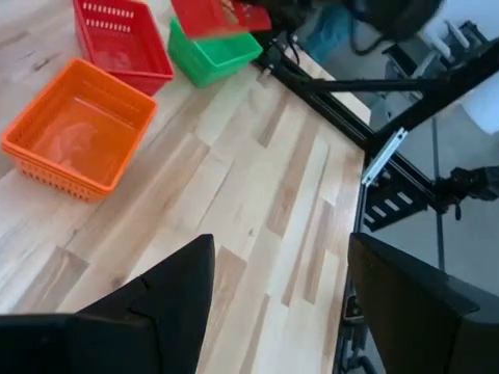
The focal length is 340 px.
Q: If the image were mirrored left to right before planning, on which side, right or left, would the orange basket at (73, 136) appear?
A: Right.
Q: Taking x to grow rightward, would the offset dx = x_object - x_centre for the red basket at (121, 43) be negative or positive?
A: Negative.
